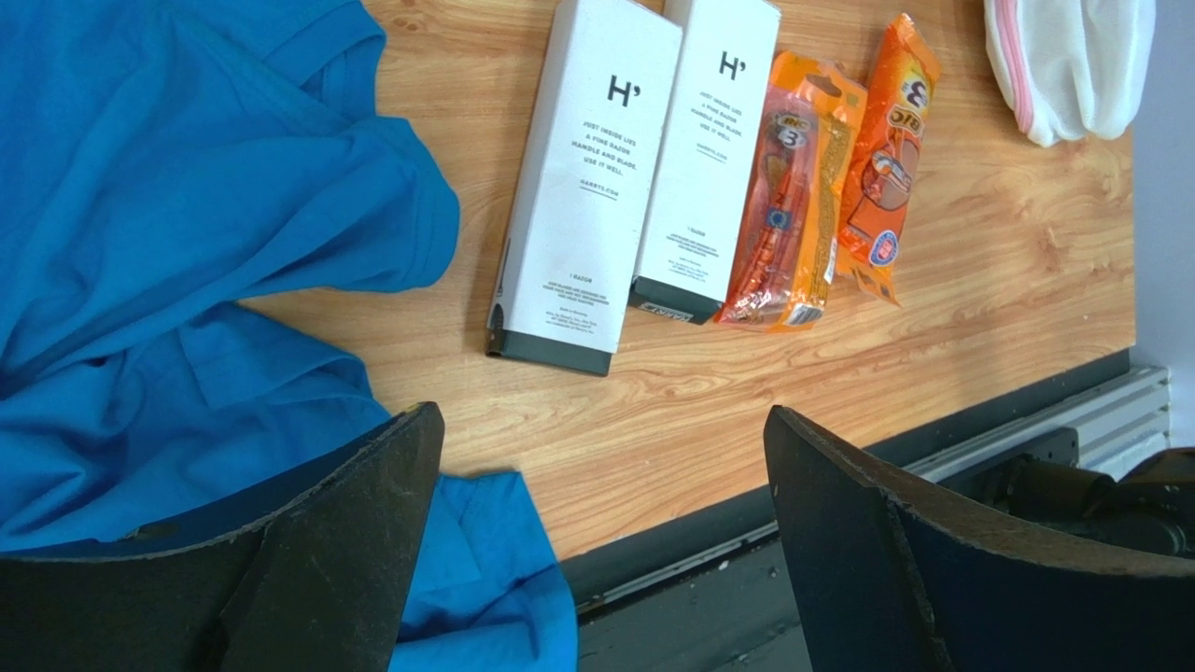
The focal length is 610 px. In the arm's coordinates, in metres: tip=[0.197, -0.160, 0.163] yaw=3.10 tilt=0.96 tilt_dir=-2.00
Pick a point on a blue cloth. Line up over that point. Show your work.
Blue cloth: pixel (213, 183)
Going straight down, the gripper lands at: (449, 375)
Gap right in the picture ≈ -0.093 m
Gap up in the picture ≈ 0.073 m
Picture right, in the arm's axes = (cos(yaw), sin(yaw)) = (cos(3.10), sin(3.10)) = (-0.999, 0.042)
Picture up, in the arm's axes = (-sin(yaw), cos(yaw)) = (-0.042, -0.999)
Move = gap right * picture right + gap up * picture up = -0.093 * (-0.999, 0.042) + 0.073 * (-0.042, -0.999) = (0.090, -0.077) m
New position = tip + move = (0.197, -0.160) + (0.090, -0.077) = (0.287, -0.237) m
Distance to move = sqrt(0.090^2 + (-0.077)^2) = 0.118 m
Lined up already (within 0.02 m)? 0.118 >= 0.02, so no
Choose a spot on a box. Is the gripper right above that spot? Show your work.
Box: pixel (557, 311)
Going straight down, the gripper lands at: (449, 375)
Gap right in the picture ≈ 0.039 m
Gap up in the picture ≈ 0.031 m
Picture right, in the arm's axes = (cos(yaw), sin(yaw)) = (cos(3.10), sin(3.10)) = (-0.999, 0.042)
Picture up, in the arm's axes = (-sin(yaw), cos(yaw)) = (-0.042, -0.999)
Move = gap right * picture right + gap up * picture up = 0.039 * (-0.999, 0.042) + 0.031 * (-0.042, -0.999) = (-0.040, -0.029) m
New position = tip + move = (0.197, -0.160) + (-0.040, -0.029) = (0.157, -0.189) m
Distance to move = sqrt((-0.040)^2 + (-0.029)^2) = 0.049 m
Lined up (within 0.02 m)? 0.049 >= 0.02, so no
